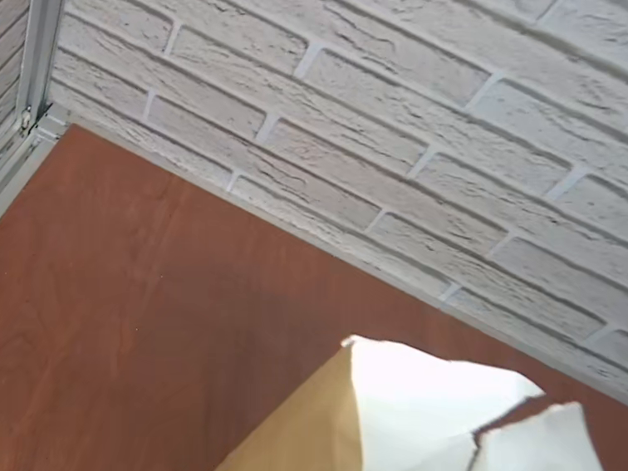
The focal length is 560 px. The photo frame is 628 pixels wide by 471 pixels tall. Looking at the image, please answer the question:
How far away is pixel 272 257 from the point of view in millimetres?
701

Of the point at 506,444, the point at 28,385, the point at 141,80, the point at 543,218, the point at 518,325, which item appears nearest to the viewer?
the point at 506,444

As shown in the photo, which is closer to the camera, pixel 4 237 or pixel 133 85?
pixel 4 237

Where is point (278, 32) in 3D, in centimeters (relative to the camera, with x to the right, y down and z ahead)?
(-4.4, -21.1, 65.4)

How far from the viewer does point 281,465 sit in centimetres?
32.3

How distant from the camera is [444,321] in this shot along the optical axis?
0.781 meters

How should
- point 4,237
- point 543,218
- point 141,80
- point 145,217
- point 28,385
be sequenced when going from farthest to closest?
point 543,218 > point 141,80 > point 145,217 > point 4,237 > point 28,385

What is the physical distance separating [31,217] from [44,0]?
0.757 feet

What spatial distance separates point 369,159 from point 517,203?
16.8cm

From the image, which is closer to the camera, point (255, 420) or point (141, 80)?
point (255, 420)

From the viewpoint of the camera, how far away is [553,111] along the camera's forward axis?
0.696m

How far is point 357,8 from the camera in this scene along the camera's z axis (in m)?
0.635

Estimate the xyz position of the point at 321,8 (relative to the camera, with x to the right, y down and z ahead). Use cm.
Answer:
(0.1, -22.4, 63.6)

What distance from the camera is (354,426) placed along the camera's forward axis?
10.96 inches

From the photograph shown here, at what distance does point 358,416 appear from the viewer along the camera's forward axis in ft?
0.921

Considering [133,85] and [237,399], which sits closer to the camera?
[237,399]

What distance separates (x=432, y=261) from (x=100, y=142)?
45.8 centimetres

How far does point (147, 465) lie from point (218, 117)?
42.0 cm

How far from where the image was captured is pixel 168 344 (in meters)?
0.552

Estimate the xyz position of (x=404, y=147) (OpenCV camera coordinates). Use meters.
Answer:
(0.094, -0.095, 0.728)

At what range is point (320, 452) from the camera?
0.295m

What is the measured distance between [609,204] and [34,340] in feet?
2.069

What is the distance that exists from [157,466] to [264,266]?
0.276 meters
